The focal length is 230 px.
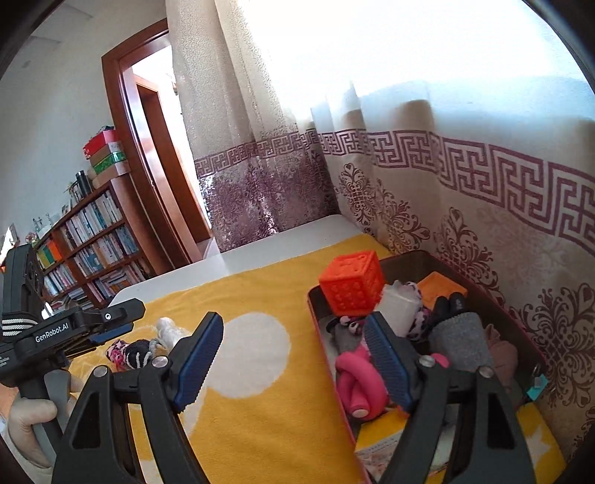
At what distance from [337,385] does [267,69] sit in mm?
634

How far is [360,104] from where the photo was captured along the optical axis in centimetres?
24.8

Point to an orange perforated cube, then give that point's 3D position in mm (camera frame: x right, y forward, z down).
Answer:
(351, 285), at (59, 223, 31)

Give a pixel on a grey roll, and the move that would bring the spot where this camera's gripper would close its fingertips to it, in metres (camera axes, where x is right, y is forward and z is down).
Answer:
(461, 344), offset (0.126, -0.002, 0.032)

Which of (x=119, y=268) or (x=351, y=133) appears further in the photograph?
(x=119, y=268)

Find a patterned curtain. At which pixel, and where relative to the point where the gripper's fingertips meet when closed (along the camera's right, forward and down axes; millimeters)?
(465, 194), offset (151, 24, -89)

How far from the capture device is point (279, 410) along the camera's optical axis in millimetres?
202

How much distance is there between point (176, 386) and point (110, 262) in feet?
5.800

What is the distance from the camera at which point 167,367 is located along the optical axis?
0.068 m

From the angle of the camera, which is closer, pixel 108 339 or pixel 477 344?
pixel 477 344

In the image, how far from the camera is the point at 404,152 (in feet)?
0.782

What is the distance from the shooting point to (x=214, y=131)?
0.496 m

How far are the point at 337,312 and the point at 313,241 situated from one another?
0.965 ft

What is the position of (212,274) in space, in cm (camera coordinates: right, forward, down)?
(-19.6, 53.4, 4.9)

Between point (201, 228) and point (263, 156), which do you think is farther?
point (201, 228)

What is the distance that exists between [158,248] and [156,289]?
3.408 feet

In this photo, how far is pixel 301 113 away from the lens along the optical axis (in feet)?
1.672

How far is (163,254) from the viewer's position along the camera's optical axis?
57.69 inches

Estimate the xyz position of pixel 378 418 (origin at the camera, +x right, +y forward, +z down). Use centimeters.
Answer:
(6.3, 12.7, 12.1)

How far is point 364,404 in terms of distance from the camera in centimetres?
13.1

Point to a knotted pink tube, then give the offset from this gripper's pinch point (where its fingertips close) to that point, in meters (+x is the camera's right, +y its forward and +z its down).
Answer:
[357,387], offset (0.049, 0.021, 0.066)
